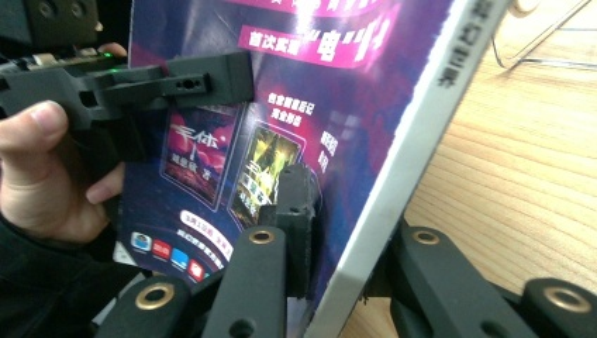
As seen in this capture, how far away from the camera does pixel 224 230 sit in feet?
0.57

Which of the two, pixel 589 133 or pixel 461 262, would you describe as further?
pixel 589 133

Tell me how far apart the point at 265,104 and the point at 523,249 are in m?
0.14

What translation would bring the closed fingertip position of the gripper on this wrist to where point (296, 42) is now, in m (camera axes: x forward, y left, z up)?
(0.019, 0.009, 0.061)

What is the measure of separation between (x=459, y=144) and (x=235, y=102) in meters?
0.16

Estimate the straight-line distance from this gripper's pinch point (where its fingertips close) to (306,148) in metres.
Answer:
0.03

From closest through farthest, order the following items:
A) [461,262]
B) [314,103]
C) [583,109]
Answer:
[461,262]
[314,103]
[583,109]

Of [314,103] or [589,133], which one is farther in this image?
[589,133]

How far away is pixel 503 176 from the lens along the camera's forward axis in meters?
0.18

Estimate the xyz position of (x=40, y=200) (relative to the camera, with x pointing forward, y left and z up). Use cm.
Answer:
(17.7, 15.0, -1.9)

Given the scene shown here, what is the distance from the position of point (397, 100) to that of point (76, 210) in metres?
0.22

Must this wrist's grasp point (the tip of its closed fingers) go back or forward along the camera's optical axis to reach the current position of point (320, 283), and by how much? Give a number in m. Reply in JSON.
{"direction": "back", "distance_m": 0.039}

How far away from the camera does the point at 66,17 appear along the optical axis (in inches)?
6.75

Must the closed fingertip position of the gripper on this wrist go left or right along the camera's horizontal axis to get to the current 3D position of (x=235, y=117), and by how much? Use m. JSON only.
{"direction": "left", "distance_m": 0.040}

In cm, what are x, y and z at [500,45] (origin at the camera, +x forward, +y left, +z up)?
(25.7, -17.2, 10.4)

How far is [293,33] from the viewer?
0.432 feet

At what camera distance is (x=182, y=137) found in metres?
0.17

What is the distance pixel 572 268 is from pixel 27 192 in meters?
0.28

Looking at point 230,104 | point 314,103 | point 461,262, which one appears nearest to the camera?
point 461,262

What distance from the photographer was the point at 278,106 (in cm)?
14.2

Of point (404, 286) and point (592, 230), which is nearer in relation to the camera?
point (404, 286)

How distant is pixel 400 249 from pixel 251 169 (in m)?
0.10

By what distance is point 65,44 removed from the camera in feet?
0.56

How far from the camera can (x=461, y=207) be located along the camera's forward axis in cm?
17.9

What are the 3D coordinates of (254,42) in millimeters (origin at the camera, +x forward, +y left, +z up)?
(143, 21, 59)

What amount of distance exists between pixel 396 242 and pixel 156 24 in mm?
160

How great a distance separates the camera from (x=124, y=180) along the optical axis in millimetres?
190
